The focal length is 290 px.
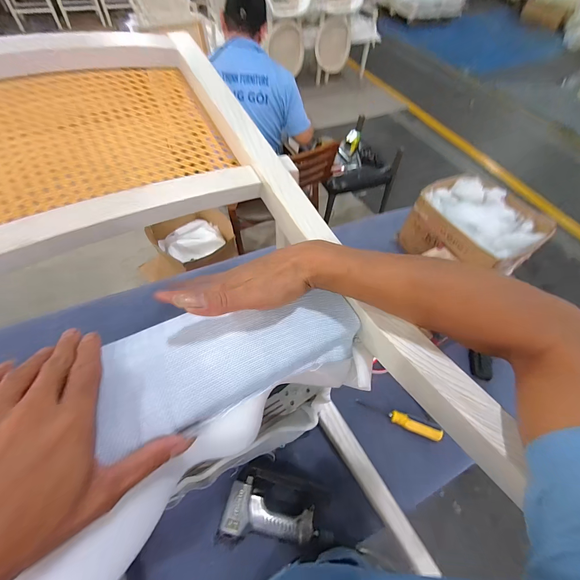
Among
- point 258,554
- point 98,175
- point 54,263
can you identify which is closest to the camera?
point 98,175

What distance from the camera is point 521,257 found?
0.771 metres

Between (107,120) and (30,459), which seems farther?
(107,120)

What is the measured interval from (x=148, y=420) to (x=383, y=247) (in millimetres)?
964

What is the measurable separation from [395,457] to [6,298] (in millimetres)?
2190

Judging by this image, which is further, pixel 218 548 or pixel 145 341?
pixel 218 548

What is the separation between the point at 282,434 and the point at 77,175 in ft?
1.875

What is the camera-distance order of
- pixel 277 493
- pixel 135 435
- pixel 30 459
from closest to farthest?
pixel 30 459
pixel 135 435
pixel 277 493

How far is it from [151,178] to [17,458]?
0.314 meters

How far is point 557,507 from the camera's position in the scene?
17.7 cm

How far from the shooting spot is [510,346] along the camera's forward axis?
23.9cm

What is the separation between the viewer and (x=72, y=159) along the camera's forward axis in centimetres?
35.9

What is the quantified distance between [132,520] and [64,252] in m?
1.927

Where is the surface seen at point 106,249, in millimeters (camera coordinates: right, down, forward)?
(-1126, -249, 1781)

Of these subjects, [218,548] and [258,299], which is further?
[218,548]

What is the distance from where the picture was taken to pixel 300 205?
1.160 feet

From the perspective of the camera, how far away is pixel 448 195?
2.960 ft

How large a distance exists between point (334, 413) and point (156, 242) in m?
1.277

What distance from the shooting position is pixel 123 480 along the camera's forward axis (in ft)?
0.637

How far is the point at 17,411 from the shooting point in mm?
176

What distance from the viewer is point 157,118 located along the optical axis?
41.7cm

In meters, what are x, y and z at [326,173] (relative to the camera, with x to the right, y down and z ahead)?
(0.179, -0.574, 1.430)

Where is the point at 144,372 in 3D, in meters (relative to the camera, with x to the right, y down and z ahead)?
(-0.117, 0.066, 0.232)
